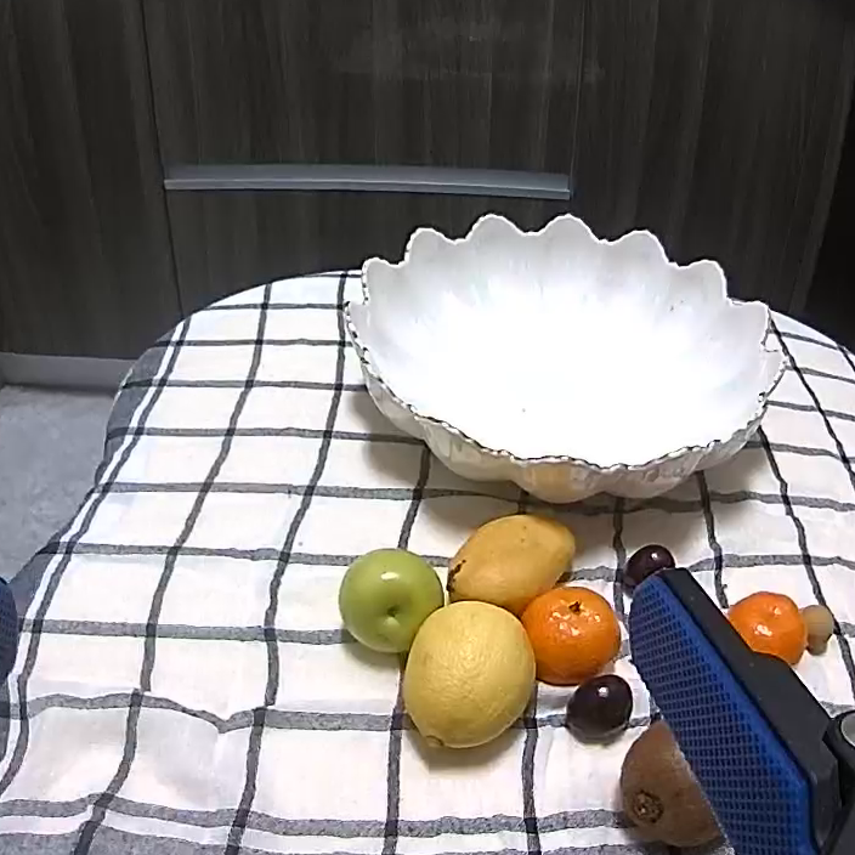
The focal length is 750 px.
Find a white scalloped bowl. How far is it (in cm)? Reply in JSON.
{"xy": [558, 361], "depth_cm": 52.3}
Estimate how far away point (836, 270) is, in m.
0.887
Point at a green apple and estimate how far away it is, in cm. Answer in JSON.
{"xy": [389, 590], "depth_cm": 31.7}
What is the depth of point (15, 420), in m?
1.280
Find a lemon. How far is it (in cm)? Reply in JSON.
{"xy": [469, 668], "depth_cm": 27.1}
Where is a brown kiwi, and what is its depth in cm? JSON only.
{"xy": [666, 799], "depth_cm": 22.1}
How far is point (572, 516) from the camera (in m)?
0.403
